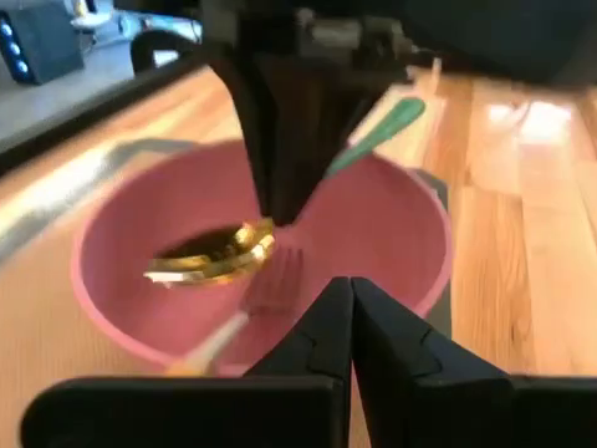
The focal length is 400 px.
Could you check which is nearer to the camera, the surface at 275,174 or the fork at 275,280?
the surface at 275,174
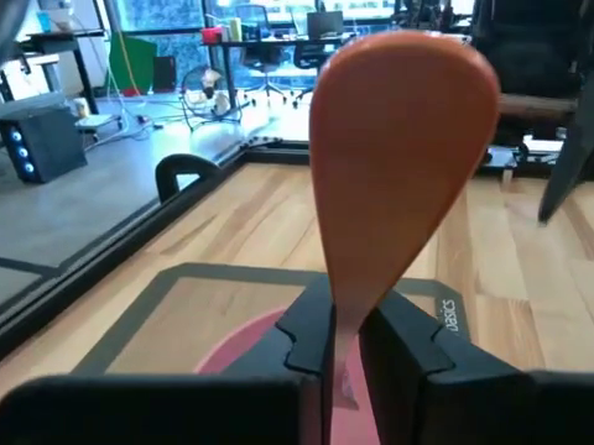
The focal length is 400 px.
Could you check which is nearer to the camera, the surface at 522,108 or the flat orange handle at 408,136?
the flat orange handle at 408,136
